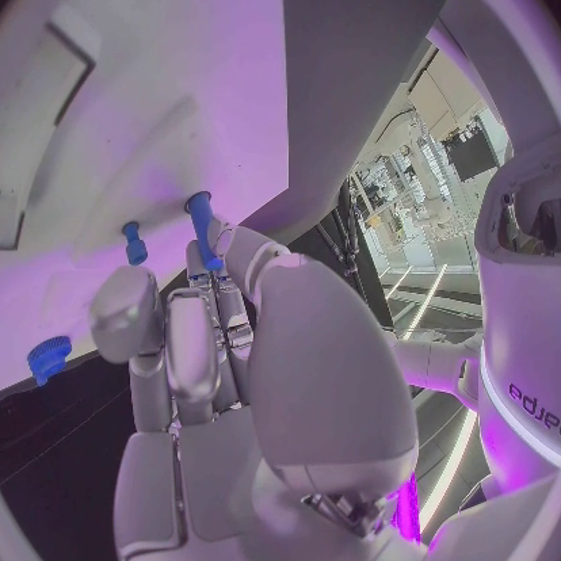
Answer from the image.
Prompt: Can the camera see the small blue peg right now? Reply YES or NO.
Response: YES

